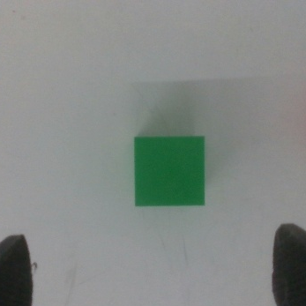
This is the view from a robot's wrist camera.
- How far from the tips of my gripper is the green cube at (x=168, y=170) (centimeters)?
- approx 15.1 centimeters
